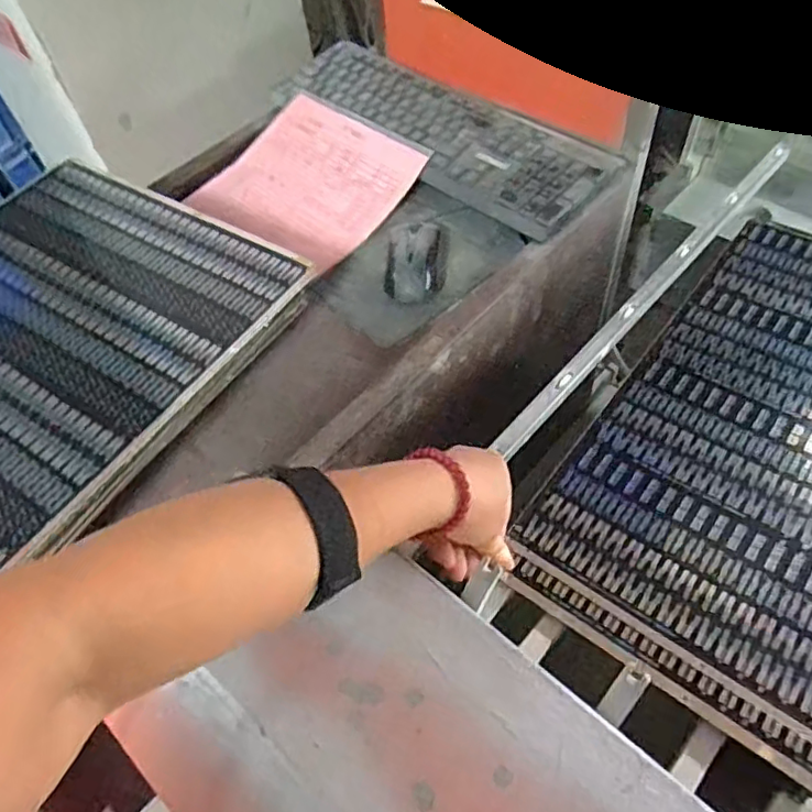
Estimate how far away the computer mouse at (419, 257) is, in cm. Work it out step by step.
Endpoints: (416, 221), (416, 303)
Real span ≈ 8.1 cm
Apparent span = 303 − 221 = 82 px
Focal length ≈ 650 px
Distance from the camera = focal length × real span / apparent span = 650 × 8.1 / 82 = 64.2 cm
